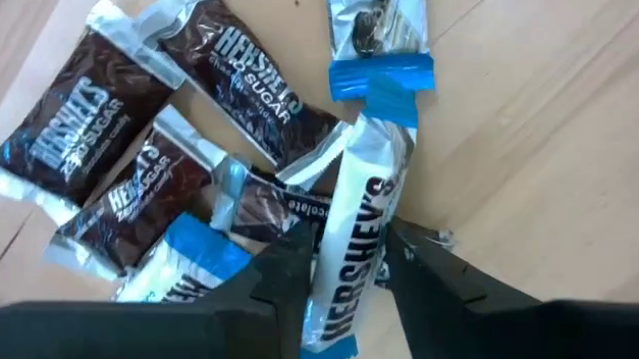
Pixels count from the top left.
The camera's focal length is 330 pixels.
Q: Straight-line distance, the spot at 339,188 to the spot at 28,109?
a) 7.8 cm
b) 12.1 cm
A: b
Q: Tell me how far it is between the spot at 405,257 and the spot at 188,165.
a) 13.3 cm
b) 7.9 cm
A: b
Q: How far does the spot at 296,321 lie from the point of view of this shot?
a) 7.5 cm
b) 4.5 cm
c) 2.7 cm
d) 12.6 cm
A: a
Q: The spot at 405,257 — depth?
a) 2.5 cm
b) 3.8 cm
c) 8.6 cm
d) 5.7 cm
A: c
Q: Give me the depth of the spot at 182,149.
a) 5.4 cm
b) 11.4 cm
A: b
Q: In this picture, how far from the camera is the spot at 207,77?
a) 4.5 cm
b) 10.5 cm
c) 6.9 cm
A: b
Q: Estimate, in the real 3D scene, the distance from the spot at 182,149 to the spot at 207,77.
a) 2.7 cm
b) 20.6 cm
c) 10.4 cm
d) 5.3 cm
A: a
